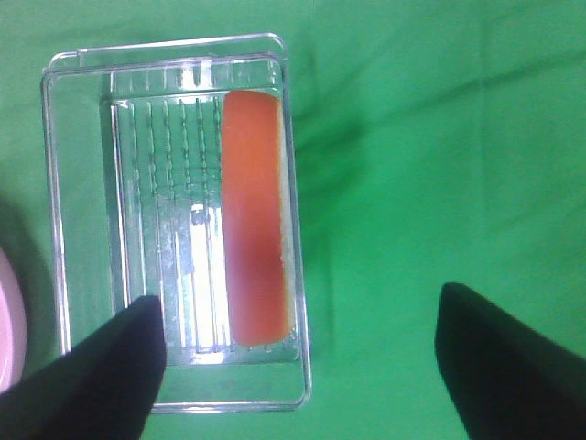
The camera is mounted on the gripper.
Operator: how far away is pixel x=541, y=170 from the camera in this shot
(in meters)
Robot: 0.282
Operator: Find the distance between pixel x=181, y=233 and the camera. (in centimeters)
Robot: 29.7
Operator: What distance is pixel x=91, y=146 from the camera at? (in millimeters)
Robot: 299
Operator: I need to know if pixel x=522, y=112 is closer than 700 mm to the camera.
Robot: yes
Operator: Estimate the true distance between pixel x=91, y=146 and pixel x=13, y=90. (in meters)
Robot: 0.065
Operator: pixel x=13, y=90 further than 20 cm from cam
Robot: yes
